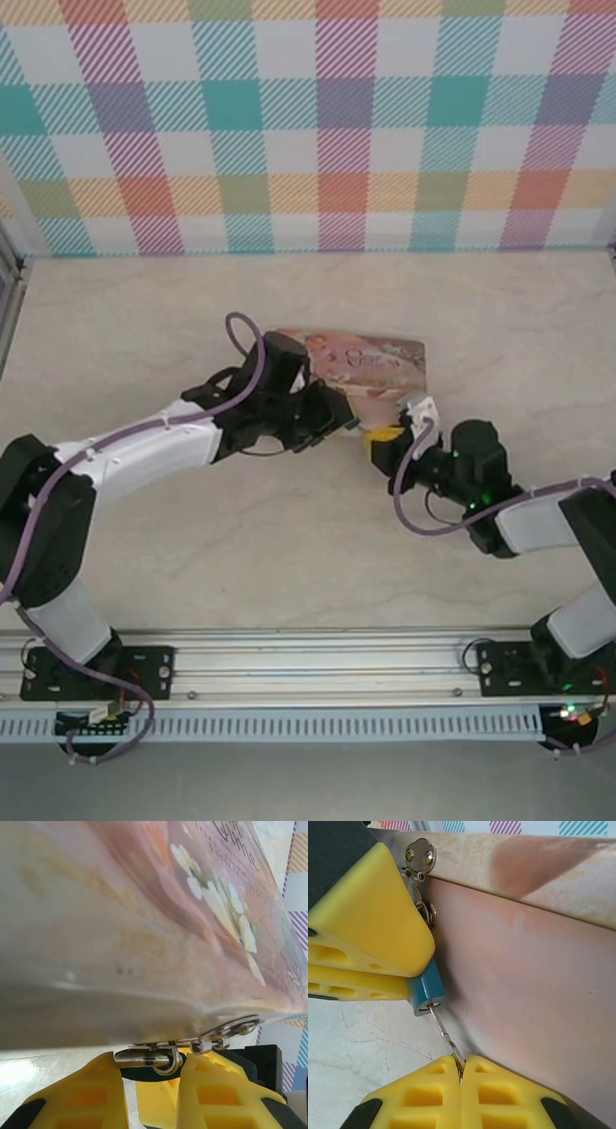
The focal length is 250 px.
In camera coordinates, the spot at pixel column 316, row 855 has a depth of 6.4 cm.
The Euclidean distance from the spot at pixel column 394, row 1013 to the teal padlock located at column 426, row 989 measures 18.7 cm.
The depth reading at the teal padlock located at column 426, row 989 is 8.6 cm.
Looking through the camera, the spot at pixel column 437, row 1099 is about 7.2 cm away.
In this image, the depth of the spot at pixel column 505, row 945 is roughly 7.2 cm.
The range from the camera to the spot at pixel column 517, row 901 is 6.5 cm.
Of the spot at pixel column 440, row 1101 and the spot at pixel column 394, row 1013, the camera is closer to the spot at pixel column 440, row 1101.
